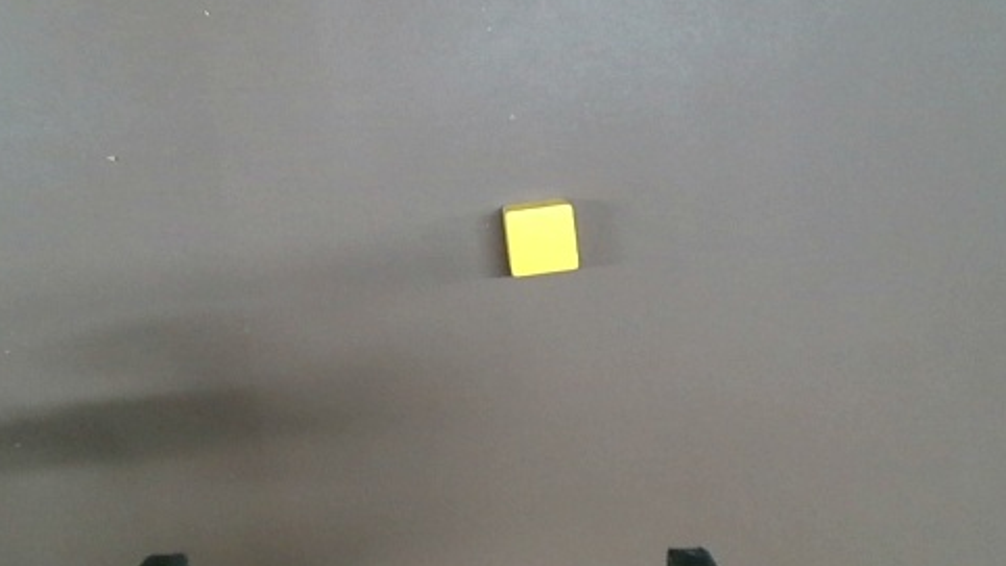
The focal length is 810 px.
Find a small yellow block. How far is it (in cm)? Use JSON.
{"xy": [541, 226], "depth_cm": 61.1}
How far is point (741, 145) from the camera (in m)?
0.633
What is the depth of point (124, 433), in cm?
67.3
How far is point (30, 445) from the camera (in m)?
0.674
